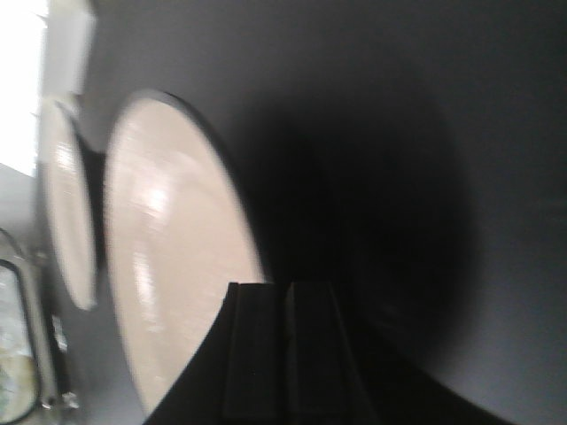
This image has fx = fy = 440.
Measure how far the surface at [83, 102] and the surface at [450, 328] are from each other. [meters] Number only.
0.546
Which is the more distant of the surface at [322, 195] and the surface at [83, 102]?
surface at [83, 102]
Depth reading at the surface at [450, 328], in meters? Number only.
0.153
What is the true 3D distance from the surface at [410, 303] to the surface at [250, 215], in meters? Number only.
0.075
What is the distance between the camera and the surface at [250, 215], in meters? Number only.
0.135
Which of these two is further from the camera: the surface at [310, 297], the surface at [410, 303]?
surface at [410, 303]
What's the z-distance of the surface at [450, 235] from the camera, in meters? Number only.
0.149
